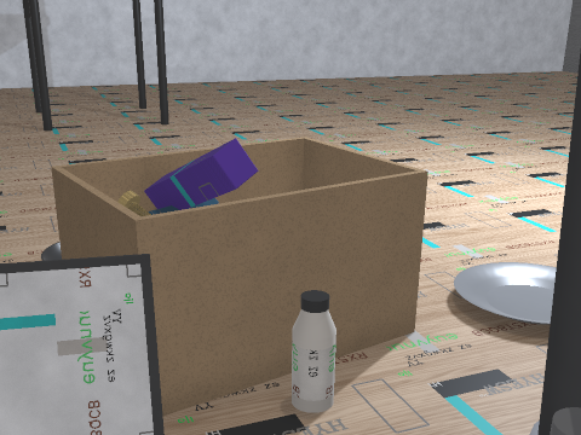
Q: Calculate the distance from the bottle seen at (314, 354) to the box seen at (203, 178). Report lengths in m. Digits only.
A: 0.235
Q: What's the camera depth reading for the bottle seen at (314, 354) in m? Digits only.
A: 0.719
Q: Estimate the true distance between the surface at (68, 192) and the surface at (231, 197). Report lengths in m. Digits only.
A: 0.256
